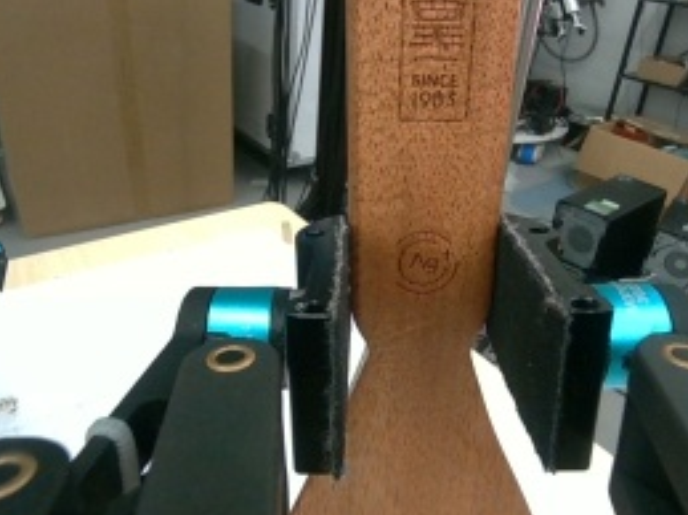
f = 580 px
Between the spot at column 118, row 370 and the spot at column 75, row 142, which is nearer the lens?
(A) the spot at column 75, row 142 (B) the spot at column 118, row 370
Answer: B
Please give distance of the spot at column 99, row 314 from the spot at column 266, row 107.
(A) 1.9ft (B) 3.5ft (C) 6.4ft
Answer: C
Estimate the distance between the camera and the spot at column 638, row 78.
(A) 8.9ft (B) 15.8ft (C) 28.1ft
Answer: A
